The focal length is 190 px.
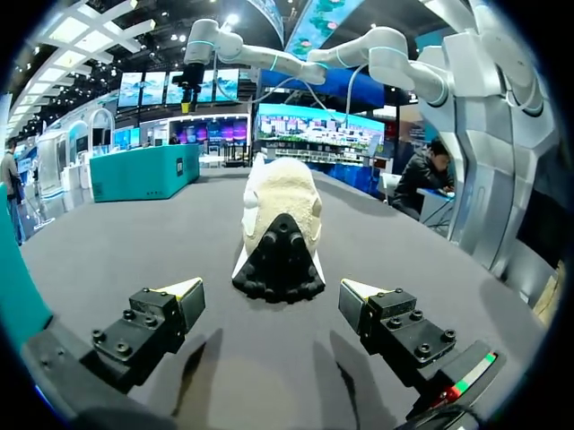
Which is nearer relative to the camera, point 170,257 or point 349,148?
point 170,257

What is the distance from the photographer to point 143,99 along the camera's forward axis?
3.716 m

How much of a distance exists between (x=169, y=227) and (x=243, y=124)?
566.7 centimetres

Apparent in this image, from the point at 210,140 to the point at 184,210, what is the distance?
5578mm

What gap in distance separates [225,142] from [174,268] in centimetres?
569.6

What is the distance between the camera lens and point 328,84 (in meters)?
2.122

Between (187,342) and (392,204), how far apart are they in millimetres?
1816

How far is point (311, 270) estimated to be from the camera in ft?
0.530

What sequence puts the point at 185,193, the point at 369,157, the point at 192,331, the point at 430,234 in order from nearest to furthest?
the point at 192,331 → the point at 430,234 → the point at 185,193 → the point at 369,157

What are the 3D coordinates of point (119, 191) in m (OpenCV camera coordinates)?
(-0.454, -0.066, 0.388)

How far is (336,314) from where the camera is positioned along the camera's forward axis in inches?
5.79

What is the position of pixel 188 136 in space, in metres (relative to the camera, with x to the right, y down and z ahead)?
(-2.773, -2.345, 4.891)

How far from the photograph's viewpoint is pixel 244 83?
14.567ft

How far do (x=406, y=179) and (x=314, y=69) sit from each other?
1.190 meters

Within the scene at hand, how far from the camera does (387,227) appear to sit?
1.092 feet

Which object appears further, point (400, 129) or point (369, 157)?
point (400, 129)

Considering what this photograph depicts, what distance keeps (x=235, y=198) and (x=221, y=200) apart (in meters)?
0.038

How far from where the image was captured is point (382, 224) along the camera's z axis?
348mm

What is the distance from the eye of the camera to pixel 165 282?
16.6 cm

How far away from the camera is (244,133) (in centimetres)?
524.8

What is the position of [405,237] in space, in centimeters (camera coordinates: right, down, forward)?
(22.8, 4.3, 29.1)

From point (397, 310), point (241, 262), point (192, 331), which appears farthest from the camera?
point (241, 262)

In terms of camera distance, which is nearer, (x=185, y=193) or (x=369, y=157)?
(x=185, y=193)
